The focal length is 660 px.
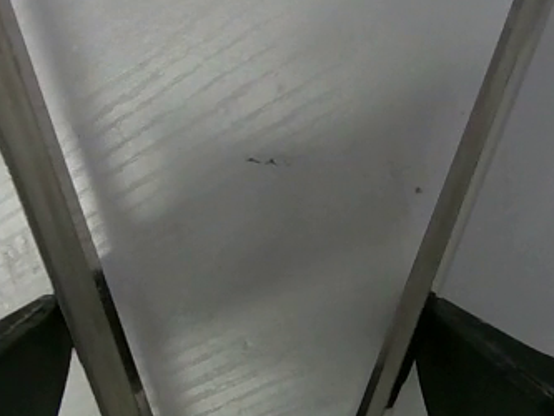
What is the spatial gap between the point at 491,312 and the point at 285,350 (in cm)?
4.8

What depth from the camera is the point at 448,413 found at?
12.5cm

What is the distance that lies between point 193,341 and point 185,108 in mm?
56

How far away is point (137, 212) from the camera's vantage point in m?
0.15

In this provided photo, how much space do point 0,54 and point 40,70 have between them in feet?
0.03

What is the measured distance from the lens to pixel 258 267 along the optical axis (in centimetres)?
15.2

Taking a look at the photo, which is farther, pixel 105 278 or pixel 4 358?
pixel 105 278

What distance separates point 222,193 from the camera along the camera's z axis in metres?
0.15

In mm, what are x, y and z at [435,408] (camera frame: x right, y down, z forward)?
(32, 41, 134)

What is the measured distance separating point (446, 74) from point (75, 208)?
0.09 m

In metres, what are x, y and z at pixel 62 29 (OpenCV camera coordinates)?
(-0.048, -0.040, 0.145)

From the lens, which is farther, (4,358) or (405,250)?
(405,250)

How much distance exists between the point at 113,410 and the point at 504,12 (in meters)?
0.13

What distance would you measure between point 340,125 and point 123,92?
4.9 cm

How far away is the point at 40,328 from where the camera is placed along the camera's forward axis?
0.13 metres

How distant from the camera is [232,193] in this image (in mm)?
149

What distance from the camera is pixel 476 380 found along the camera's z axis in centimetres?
11.0

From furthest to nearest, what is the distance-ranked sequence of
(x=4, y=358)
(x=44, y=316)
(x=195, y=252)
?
1. (x=195, y=252)
2. (x=44, y=316)
3. (x=4, y=358)

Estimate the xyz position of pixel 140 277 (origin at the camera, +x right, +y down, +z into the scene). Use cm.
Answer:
(-3.3, 1.7, 15.5)

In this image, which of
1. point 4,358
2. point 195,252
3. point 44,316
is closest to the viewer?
point 4,358

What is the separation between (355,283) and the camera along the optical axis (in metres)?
0.15

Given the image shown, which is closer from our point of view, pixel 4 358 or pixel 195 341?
pixel 4 358

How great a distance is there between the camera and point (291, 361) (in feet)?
0.51
